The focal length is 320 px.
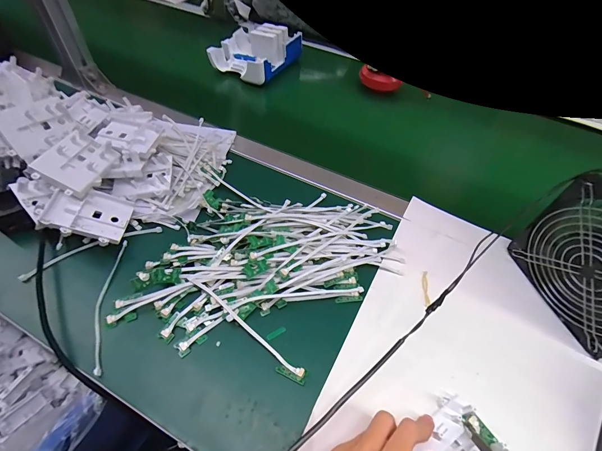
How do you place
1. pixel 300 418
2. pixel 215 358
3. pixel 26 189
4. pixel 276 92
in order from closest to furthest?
pixel 300 418 → pixel 215 358 → pixel 26 189 → pixel 276 92

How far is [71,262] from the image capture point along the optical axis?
0.384 m

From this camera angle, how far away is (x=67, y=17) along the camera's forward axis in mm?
501

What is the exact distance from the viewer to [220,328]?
1.121ft

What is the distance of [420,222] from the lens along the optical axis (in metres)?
0.449

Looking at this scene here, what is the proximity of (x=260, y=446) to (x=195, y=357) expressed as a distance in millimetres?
104

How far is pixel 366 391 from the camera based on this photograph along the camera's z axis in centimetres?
31.4

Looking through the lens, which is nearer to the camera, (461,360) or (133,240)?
(461,360)

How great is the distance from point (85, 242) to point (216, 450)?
0.282 metres

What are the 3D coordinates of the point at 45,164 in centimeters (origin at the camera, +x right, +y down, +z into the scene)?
(-28.3, -6.7, 35.2)

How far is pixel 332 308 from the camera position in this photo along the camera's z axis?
0.365 meters

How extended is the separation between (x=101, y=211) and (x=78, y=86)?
0.357 metres

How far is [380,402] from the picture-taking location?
1.016 ft

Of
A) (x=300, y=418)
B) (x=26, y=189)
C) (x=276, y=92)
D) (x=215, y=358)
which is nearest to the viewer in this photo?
(x=300, y=418)

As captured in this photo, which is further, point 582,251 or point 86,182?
point 86,182

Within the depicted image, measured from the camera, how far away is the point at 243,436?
0.285 m

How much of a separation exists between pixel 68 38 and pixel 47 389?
643 millimetres

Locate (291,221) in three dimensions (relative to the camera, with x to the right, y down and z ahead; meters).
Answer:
(-0.012, -0.005, 0.417)

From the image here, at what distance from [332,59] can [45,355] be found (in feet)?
2.931

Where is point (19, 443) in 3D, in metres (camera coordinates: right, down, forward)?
(-0.373, 0.290, 0.423)

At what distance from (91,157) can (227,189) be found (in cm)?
16.8

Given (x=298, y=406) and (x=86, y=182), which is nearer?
(x=298, y=406)

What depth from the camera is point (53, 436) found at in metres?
0.406
